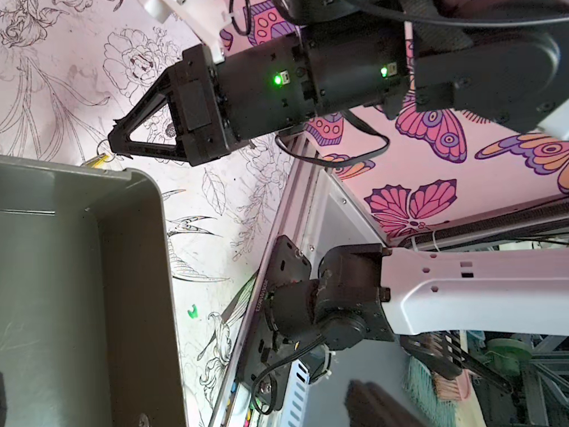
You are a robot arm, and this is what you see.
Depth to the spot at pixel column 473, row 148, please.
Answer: around 0.667 m
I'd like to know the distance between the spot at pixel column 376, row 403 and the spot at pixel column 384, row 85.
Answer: around 0.176 m
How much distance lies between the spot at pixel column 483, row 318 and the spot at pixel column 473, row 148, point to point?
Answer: around 0.345 m
